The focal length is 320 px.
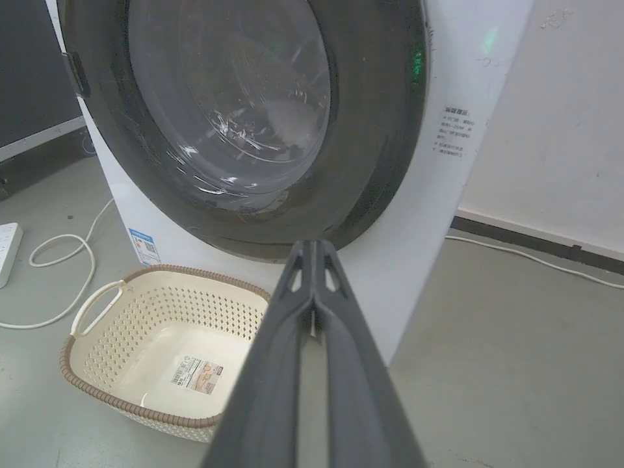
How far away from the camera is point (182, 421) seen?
0.39m

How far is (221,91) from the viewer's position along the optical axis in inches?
17.36

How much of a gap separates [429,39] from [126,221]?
2.145 feet

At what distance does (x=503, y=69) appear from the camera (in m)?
0.27

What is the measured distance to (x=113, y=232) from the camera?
2.891 ft

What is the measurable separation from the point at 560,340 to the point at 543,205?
341mm

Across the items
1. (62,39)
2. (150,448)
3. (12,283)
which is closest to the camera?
(62,39)

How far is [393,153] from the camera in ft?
0.97

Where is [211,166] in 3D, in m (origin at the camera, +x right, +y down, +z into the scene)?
(-0.160, -0.108, 0.499)

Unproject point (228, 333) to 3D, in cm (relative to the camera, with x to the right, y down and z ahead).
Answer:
(-16.8, 19.9, 63.4)

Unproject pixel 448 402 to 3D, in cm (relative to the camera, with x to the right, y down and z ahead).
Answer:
(24.6, 30.4, 57.5)

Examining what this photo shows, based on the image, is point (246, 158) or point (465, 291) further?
point (465, 291)

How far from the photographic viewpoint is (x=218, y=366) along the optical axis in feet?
1.95

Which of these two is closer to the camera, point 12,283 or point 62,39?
point 62,39

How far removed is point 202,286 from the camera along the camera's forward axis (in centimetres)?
59.4

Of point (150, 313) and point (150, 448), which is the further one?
point (150, 313)

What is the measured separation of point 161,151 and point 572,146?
2.843 ft

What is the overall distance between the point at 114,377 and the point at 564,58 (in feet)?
3.51

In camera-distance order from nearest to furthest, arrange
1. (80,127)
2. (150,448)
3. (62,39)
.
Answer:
(62,39) < (150,448) < (80,127)

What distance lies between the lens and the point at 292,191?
0.40 m

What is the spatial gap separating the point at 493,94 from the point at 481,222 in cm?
71.2

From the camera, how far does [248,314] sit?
1.943ft

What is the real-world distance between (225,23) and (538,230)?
89.5 cm
